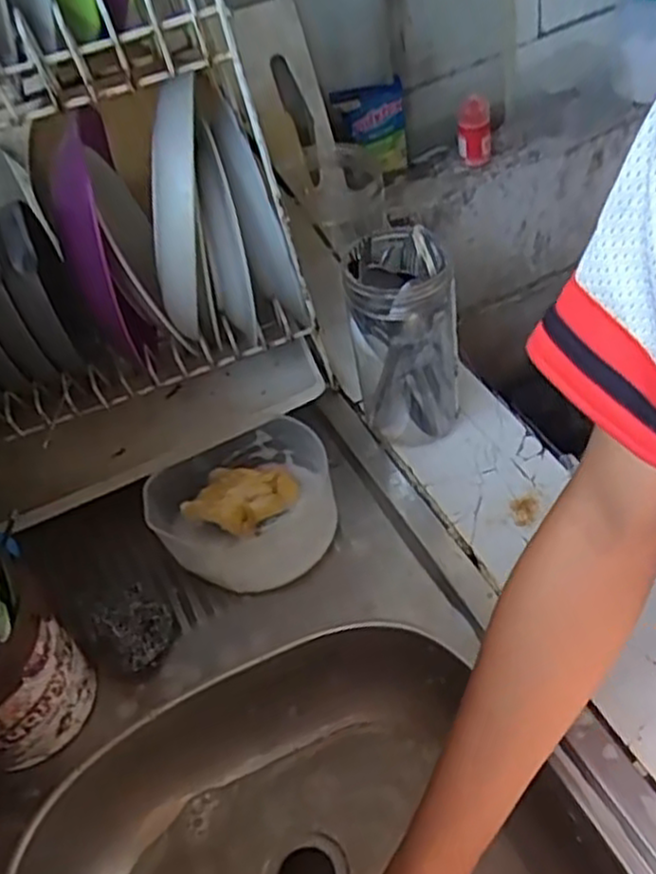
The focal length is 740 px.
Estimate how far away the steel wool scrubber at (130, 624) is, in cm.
58.6
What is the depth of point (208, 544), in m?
0.61
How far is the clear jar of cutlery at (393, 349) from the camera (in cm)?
63.9
